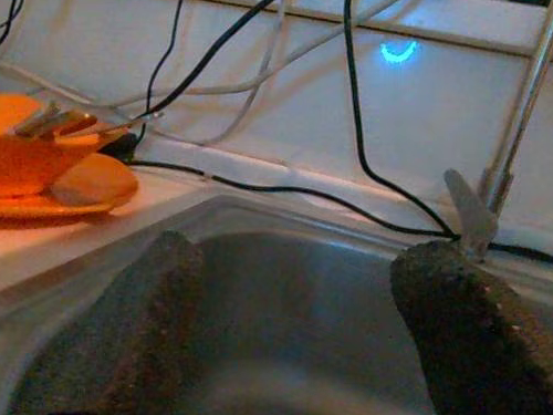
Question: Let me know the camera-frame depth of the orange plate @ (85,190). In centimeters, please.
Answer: ~37.0 cm.

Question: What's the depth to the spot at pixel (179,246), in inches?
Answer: ~3.7 in.

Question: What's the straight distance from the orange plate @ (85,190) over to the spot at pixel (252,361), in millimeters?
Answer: ~215 mm.

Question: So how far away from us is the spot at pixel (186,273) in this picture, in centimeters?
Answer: ~8.7 cm.

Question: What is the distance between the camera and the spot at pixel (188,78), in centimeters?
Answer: ~44.3 cm.

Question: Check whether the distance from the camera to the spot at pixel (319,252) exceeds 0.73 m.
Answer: No.

